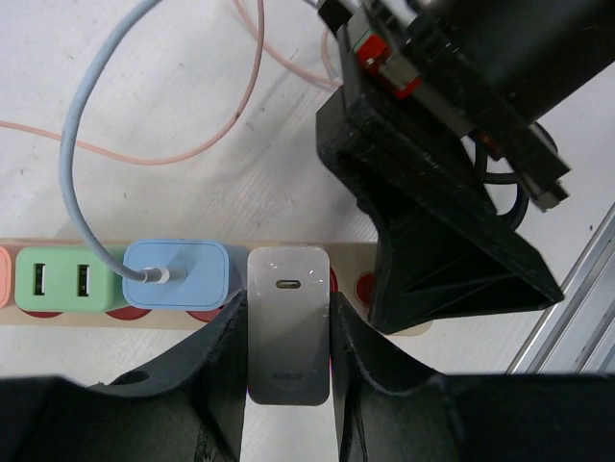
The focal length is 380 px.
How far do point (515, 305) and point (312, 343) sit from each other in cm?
7.5

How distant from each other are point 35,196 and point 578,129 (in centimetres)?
41.3

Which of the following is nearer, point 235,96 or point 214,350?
point 214,350

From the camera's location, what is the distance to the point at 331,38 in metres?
0.279

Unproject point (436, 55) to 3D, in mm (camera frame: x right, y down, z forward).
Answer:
(32, -47, 97)

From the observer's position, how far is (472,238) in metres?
0.108

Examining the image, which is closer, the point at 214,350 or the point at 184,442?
the point at 184,442

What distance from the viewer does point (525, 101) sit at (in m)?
0.119

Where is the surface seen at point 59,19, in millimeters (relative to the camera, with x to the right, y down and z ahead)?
(-179, -150, 260)

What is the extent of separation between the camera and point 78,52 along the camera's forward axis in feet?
0.856

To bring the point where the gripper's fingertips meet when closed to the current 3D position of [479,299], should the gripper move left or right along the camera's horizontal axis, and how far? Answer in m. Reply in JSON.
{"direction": "right", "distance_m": 0.073}

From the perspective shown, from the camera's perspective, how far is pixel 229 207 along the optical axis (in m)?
0.269

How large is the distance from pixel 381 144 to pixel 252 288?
69 millimetres

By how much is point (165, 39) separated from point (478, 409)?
0.306 m

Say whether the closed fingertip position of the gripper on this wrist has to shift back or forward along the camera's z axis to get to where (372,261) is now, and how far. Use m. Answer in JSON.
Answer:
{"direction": "forward", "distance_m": 0.099}

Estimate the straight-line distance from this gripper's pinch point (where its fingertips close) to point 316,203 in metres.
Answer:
0.136

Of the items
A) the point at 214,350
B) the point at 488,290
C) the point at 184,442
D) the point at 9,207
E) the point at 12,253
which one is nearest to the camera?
the point at 184,442

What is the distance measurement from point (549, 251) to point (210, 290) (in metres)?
0.268

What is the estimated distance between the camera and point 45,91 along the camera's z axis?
10.16 inches

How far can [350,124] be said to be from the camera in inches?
3.34

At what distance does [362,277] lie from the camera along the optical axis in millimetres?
246

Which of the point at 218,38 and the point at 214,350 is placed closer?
the point at 214,350

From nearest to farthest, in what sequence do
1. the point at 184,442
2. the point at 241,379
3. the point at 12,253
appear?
the point at 184,442, the point at 241,379, the point at 12,253

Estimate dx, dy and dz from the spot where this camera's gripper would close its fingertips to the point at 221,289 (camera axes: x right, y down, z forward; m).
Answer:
(-0.030, -0.002, 0.006)

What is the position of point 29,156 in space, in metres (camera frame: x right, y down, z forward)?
(-0.197, -0.054, 0.256)

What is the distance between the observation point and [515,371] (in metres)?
0.287

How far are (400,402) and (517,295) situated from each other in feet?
0.363
